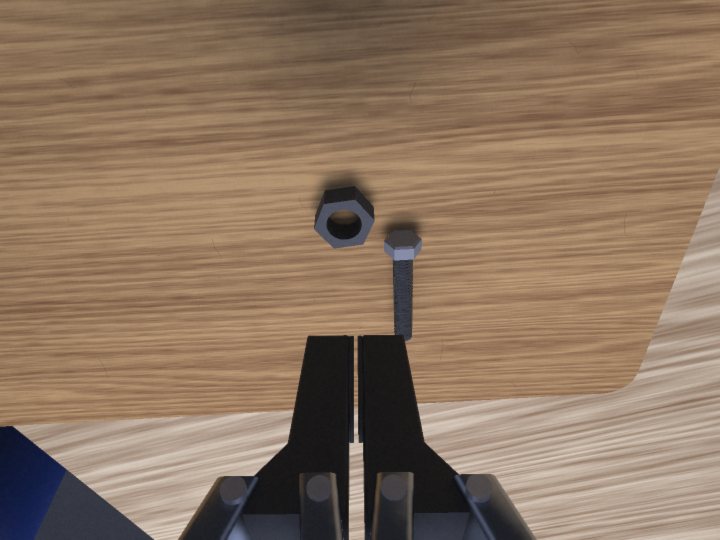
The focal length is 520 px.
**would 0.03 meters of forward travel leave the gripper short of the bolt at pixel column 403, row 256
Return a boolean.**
True

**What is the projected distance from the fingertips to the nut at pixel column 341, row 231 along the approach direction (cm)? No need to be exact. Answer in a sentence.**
The approach depth from the fingertips to the nut at pixel column 341, row 231 is about 7 centimeters.

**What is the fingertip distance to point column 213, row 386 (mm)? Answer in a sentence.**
Point column 213, row 386 is located 150 millimeters from the end effector's fingertips.

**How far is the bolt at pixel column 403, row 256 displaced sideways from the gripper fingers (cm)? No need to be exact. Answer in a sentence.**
Lining my fingers up with the bolt at pixel column 403, row 256 takes a sideways move of 2 centimeters to the right.

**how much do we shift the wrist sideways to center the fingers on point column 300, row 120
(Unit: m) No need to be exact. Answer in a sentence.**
The lateral move that lines the hand up with point column 300, row 120 is 0.02 meters to the left.

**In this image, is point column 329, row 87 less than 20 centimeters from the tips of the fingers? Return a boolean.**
True

